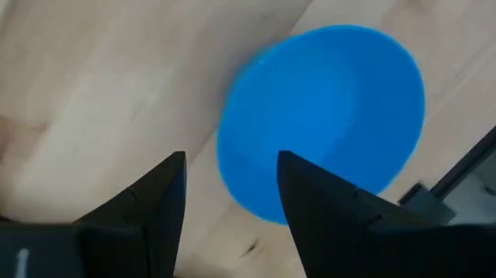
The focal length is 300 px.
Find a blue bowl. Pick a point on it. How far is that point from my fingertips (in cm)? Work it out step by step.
Where the fingertips would meet: pixel (234, 167), depth ≈ 11.0 cm
Blue bowl: pixel (324, 102), depth ≈ 20.4 cm
Forward = object depth - fingertip depth = 20.4 - 11.0 = 9.4 cm
Right of the fingertips ≈ 7.1 cm
Down from the fingertips ≈ -2.8 cm
Straight-line distance = √(forward² + right² + down²) = √(9.4² + 7.1² + (-2.8)²) = 12.1 cm
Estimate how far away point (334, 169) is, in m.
0.204
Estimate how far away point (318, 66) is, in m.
0.192
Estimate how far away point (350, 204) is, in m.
0.066
